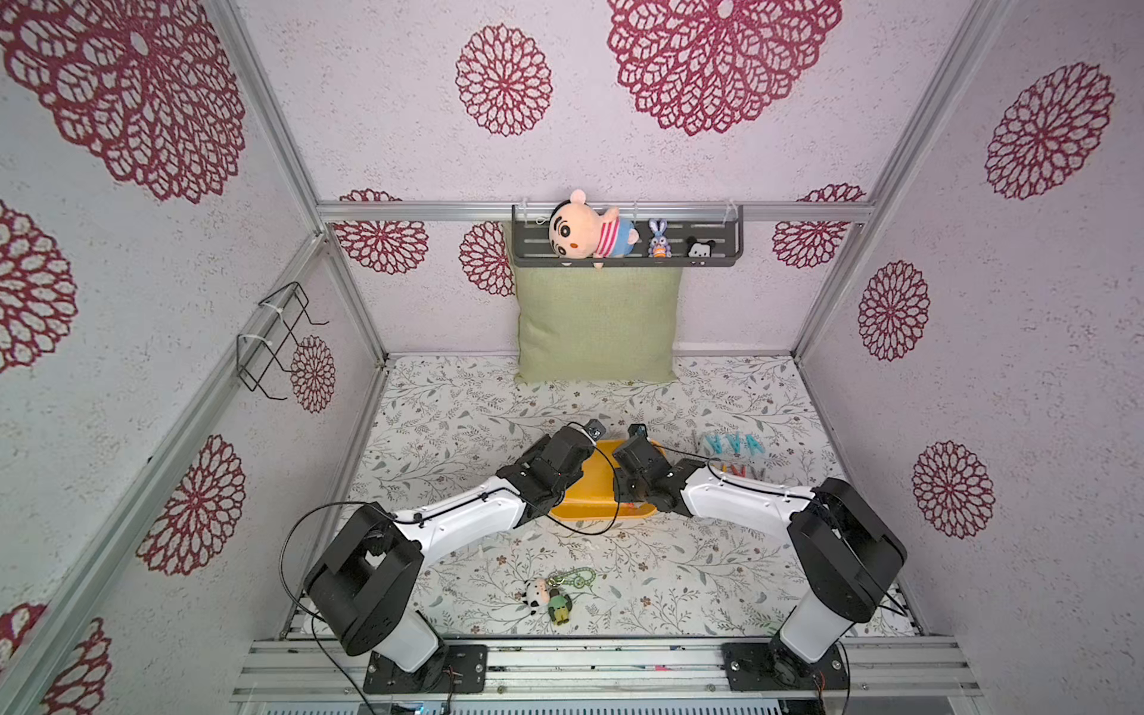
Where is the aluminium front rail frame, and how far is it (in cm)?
(889, 668), 77.1 cm
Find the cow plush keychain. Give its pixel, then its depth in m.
(535, 595), 0.815 m
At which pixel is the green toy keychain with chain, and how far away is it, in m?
(560, 604), 0.808 m
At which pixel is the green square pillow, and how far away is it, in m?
(580, 323), 1.031 m
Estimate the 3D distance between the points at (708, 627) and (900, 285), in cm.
78.6
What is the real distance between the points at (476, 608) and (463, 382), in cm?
56.6
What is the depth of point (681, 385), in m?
1.180
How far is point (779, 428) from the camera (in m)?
1.084
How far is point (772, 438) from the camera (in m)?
1.064
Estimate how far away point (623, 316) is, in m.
1.011
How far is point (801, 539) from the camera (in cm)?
47.8
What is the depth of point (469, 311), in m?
1.187
